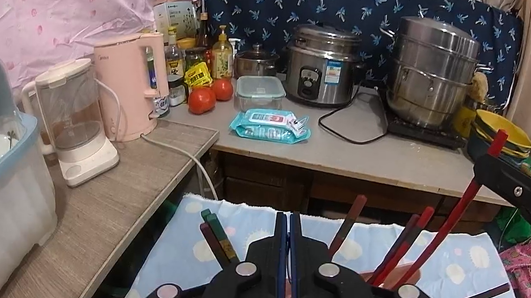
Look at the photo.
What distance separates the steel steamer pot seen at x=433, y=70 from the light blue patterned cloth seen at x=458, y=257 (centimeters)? Around 49.8cm
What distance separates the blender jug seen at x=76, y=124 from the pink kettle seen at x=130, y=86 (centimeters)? Around 15.4cm
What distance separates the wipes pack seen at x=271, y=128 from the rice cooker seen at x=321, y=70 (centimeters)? Around 27.6cm
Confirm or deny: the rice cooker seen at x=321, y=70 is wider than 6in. Yes
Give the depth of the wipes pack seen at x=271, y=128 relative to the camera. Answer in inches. Around 25.0in
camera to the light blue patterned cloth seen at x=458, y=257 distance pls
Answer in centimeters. Around 39.6cm
